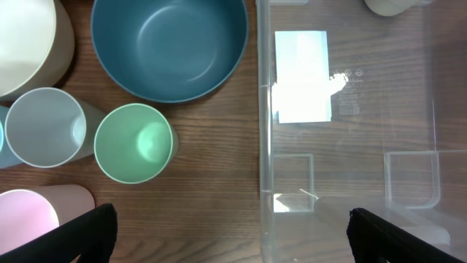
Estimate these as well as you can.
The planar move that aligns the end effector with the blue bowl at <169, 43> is 9 cm left and 4 cm up.
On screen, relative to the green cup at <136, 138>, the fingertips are lower.
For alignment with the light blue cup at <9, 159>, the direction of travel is left.
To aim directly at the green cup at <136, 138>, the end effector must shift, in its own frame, down.
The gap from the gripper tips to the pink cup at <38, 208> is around 30 cm.
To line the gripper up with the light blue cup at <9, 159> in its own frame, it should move 23 cm left and 6 cm down.
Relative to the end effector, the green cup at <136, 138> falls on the left.
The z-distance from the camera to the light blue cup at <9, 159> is 24 cm.
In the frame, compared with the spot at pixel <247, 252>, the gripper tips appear higher.
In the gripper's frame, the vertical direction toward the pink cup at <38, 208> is down.
